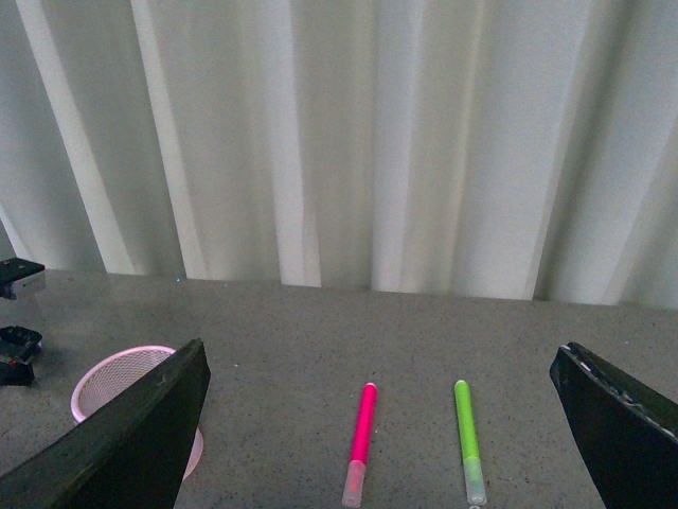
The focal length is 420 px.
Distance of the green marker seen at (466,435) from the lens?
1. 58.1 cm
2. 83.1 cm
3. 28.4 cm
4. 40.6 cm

4.

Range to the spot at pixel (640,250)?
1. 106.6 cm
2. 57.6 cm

2.

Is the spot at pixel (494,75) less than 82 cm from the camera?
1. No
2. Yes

2.

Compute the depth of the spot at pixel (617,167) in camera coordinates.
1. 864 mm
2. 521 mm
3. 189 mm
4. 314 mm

2.

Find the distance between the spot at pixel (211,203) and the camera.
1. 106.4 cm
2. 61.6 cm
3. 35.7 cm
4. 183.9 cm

2.

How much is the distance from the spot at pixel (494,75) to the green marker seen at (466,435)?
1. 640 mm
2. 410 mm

2.

